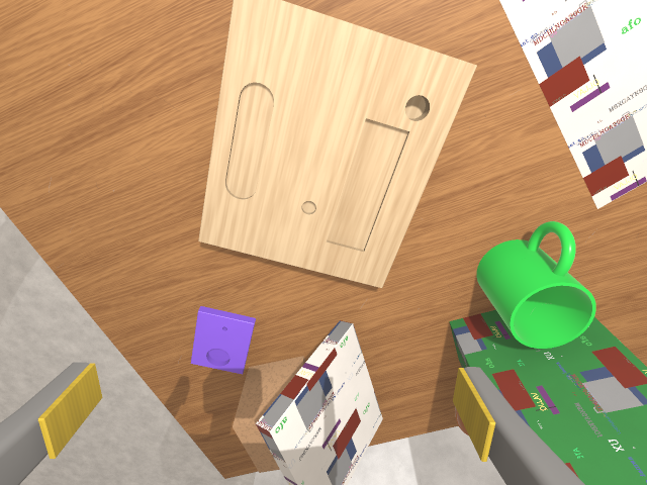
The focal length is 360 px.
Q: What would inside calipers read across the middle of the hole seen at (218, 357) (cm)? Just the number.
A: 2.8
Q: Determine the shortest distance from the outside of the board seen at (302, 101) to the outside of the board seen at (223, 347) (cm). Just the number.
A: 9.2
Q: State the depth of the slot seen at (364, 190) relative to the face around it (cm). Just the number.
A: 0.5
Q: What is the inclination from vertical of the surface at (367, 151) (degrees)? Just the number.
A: 90
